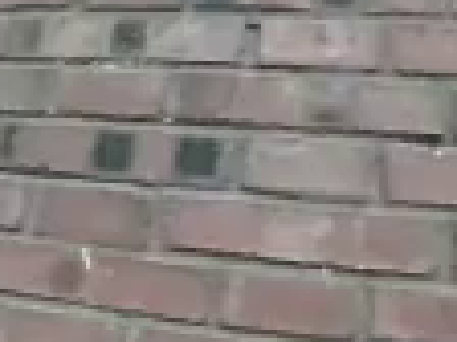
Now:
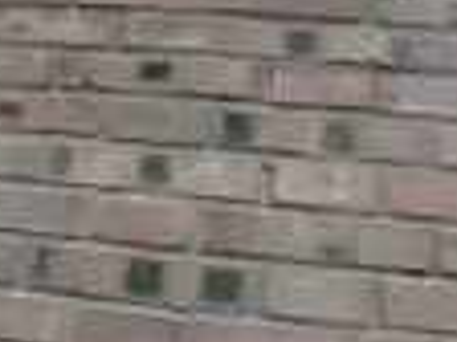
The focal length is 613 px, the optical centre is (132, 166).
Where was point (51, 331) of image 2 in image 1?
[14, 213]
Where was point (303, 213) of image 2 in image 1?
[292, 74]
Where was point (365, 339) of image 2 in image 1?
[362, 216]
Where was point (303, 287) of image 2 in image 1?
[290, 156]
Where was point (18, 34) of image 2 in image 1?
out of view
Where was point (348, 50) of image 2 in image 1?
out of view
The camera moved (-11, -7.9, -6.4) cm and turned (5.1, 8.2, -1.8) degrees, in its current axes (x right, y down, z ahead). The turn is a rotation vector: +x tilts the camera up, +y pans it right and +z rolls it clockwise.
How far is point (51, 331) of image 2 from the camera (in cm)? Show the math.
Match in image 1: (14, 213)
Lens distortion: too large to triangulate
Depth ~ 60.5 cm
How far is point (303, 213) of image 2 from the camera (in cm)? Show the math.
Match in image 1: (292, 74)
Lens distortion: small
Without the rotation = (292, 74) rotated by (-5.1, -8.2, 1.8) degrees = (202, 134)
Disparity in x = 202 - 303 = -101 px
Pixels from centre = 202 - 132 = 70 px
Depth = (focal length * move right - pixels from centre * move ahead) / disparity = (613 * (-11) - 70 * (-6.4)) / (-101) = (-6743 - (-448)) / (-101) = -6295 / (-101) = 62.3 cm
